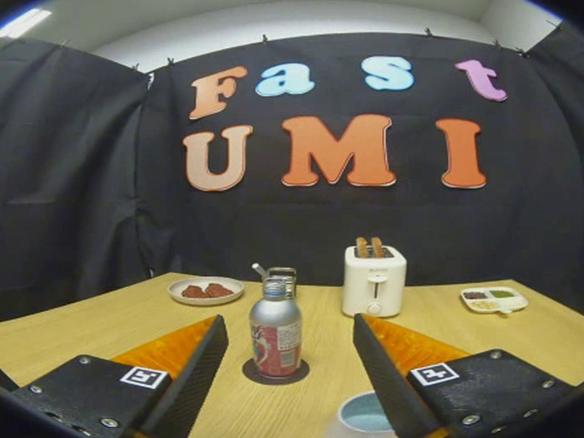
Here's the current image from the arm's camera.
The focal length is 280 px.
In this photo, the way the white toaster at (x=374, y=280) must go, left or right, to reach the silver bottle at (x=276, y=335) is left.
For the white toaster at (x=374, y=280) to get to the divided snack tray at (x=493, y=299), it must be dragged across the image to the right.
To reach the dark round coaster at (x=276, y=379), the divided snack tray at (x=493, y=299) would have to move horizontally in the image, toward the left.
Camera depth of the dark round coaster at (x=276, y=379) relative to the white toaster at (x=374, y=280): closer.
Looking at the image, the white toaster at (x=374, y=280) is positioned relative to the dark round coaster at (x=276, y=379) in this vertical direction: up.
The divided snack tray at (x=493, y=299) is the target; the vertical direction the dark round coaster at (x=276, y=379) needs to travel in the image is up.
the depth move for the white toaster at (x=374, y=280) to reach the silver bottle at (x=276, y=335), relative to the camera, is closer
